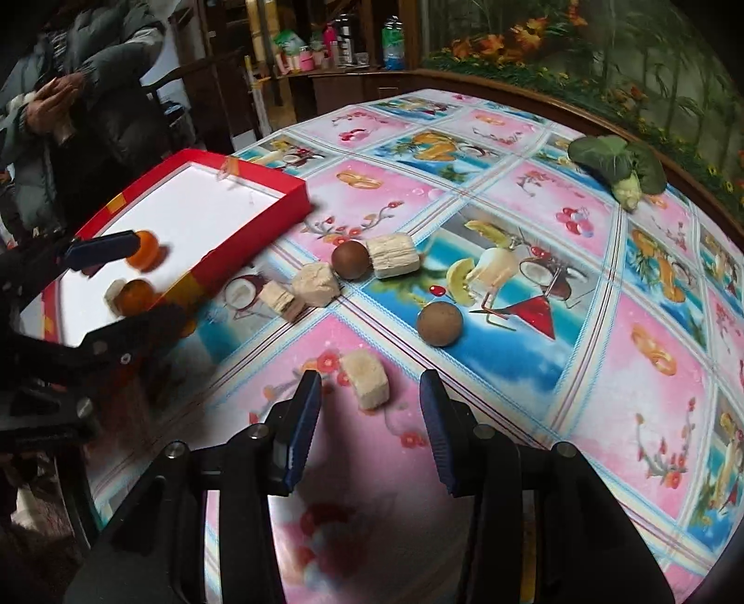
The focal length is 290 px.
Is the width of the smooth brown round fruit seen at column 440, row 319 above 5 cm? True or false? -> false
